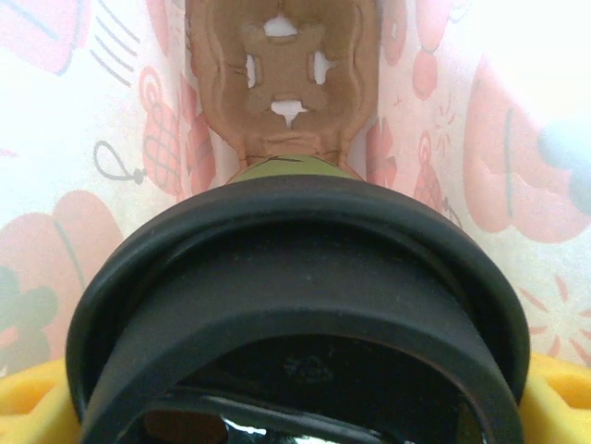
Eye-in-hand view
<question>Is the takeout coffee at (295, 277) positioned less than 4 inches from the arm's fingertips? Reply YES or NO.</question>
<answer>YES</answer>
